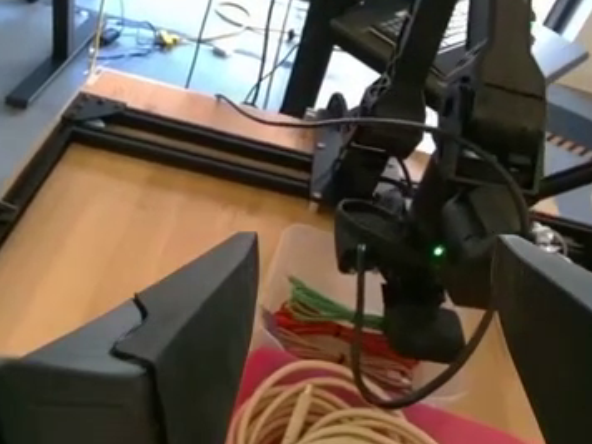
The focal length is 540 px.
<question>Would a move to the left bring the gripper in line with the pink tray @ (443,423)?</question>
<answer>no</answer>
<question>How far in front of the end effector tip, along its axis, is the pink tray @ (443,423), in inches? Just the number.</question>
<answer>9.7</answer>
